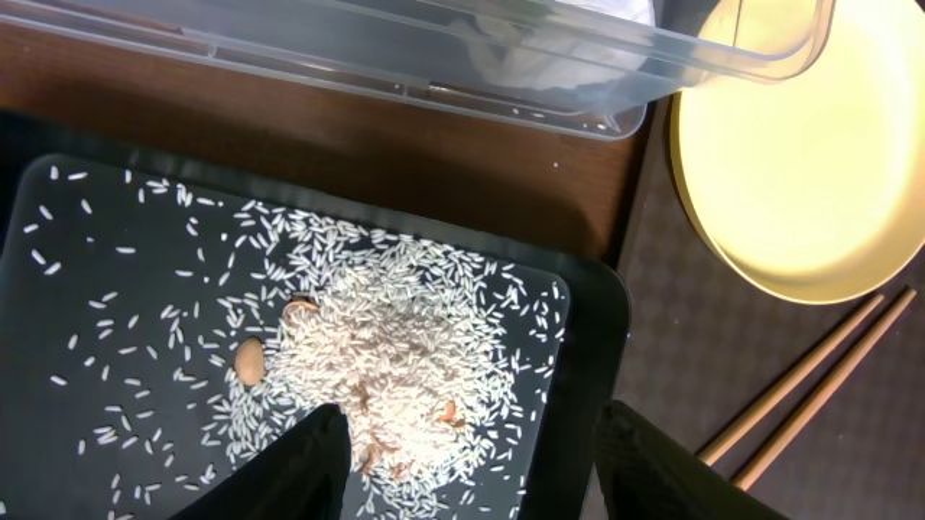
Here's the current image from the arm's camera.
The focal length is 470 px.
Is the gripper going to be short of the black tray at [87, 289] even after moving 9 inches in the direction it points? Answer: No.
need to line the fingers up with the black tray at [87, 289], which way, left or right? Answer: Left.
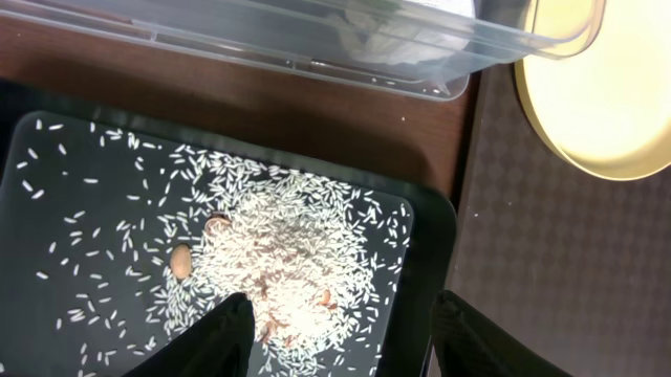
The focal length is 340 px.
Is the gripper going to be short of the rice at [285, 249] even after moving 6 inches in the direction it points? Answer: No.
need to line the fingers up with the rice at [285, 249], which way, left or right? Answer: Left.
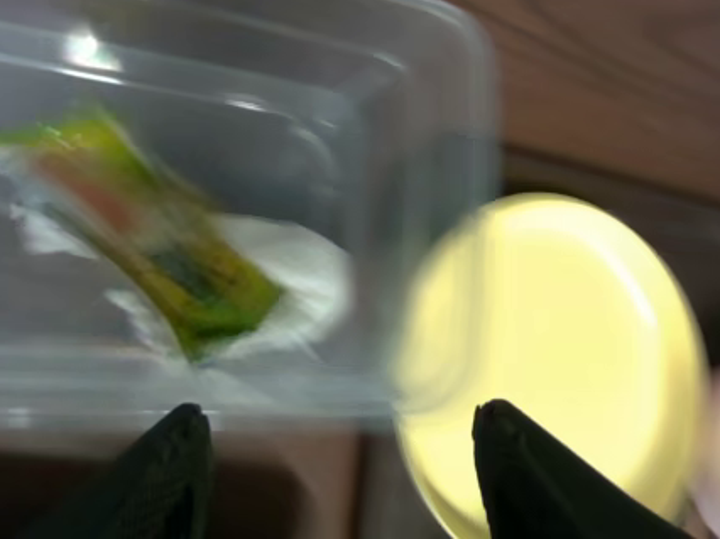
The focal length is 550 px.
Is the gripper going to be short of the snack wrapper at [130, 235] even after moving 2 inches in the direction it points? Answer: Yes.
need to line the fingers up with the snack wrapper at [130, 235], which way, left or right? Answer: Left.
